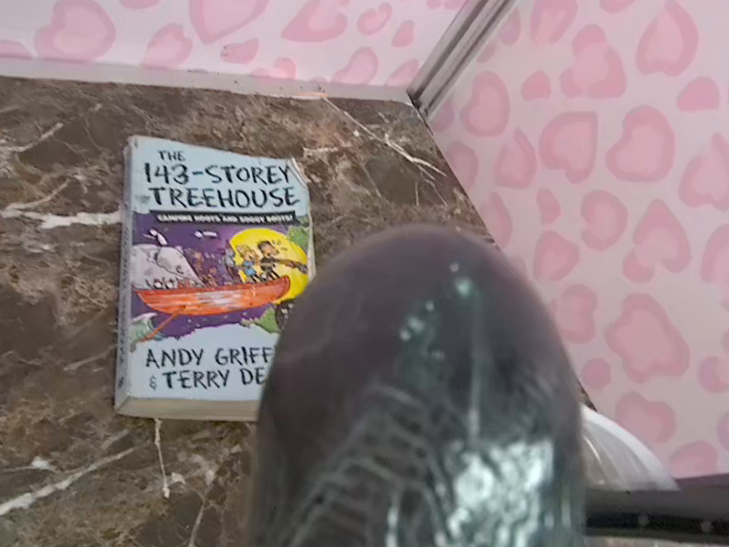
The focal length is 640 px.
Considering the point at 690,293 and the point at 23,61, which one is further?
the point at 690,293

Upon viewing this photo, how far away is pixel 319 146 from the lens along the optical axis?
0.614 metres

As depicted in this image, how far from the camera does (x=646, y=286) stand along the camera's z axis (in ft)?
2.116

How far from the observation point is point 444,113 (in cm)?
80.4

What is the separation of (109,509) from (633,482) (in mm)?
281

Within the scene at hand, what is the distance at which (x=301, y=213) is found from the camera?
0.495 meters

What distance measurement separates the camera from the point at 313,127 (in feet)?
2.042

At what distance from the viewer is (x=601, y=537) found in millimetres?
170

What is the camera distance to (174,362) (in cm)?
38.7

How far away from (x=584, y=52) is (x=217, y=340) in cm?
48.4

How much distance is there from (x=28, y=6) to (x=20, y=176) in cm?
13.5

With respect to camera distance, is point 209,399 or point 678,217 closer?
point 209,399

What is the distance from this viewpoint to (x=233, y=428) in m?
0.408

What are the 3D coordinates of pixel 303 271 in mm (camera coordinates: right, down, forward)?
(-43, -1, 469)

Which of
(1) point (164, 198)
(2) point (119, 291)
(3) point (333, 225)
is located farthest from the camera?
(3) point (333, 225)

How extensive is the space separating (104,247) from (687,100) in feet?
1.716

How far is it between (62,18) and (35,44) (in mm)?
29

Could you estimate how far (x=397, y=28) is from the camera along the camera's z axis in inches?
27.45

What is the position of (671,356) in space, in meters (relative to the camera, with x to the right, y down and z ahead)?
(0.316, 0.081, 0.634)

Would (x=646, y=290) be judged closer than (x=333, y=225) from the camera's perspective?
No

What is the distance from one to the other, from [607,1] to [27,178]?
0.544 metres

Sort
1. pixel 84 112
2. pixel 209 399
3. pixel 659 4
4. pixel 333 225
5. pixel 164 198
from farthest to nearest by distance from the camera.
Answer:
pixel 659 4, pixel 333 225, pixel 84 112, pixel 164 198, pixel 209 399

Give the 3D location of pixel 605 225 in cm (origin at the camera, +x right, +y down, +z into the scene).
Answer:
(25.9, -4.8, 66.8)
